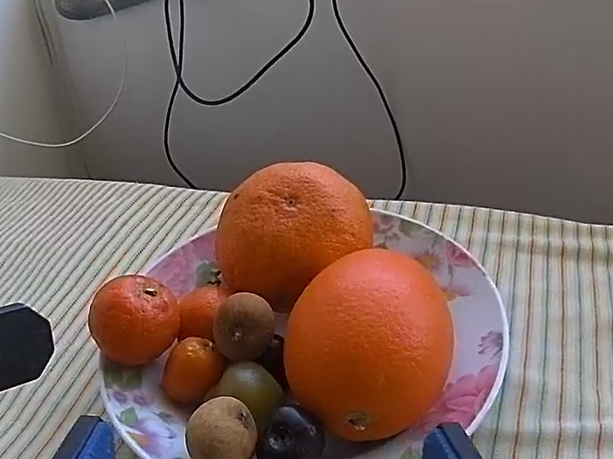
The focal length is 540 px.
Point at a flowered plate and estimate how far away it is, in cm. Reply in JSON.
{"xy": [480, 284], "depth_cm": 22.6}
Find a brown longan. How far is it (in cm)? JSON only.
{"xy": [222, 434], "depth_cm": 17.5}
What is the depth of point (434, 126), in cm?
48.1
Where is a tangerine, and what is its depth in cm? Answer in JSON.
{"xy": [135, 308], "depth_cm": 21.0}
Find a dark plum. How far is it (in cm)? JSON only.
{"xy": [292, 439], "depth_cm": 17.5}
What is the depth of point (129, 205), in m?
0.387
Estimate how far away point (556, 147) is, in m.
0.439
